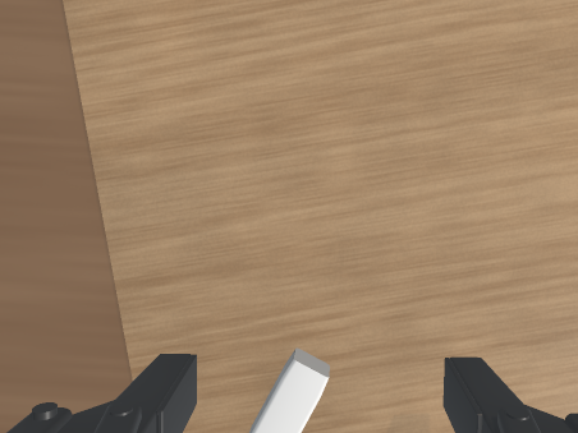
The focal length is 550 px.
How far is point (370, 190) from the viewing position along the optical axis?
163 millimetres

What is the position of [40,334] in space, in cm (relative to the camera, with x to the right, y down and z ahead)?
(-7.6, 3.6, 17.7)

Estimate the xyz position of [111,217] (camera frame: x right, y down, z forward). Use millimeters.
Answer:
(-53, 0, 170)

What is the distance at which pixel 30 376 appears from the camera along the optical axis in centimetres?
17.8

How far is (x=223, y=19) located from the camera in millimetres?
162

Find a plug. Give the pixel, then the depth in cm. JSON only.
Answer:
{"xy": [288, 406], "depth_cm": 15.8}

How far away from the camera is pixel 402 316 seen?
165mm

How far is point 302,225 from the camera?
16.5 cm

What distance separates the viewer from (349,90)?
0.16m

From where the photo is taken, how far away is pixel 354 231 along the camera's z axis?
0.539ft

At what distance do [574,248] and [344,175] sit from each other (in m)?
0.07

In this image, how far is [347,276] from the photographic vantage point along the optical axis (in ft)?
0.54
